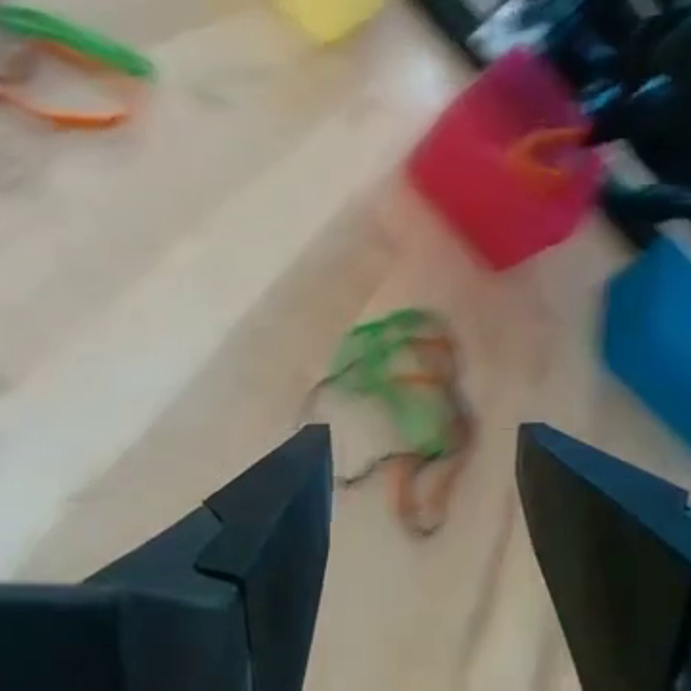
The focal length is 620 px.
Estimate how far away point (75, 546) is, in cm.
22.4
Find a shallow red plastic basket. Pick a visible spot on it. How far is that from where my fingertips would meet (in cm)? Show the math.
Where the fingertips would meet: at (423, 461), depth: about 11.0 cm
Shallow red plastic basket: at (503, 169), depth: about 41.3 cm
Forward = object depth - fingertip depth = 41.3 - 11.0 = 30.3 cm
Right of the fingertips: about 8.1 cm
Down from the fingertips: about -14.0 cm
Total distance = sqrt(forward^2 + right^2 + down^2) = sqrt(30.3^2 + 8.1^2 + (-14.0)^2) = 34.3 cm
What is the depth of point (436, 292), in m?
0.417
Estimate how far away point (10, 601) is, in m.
0.035
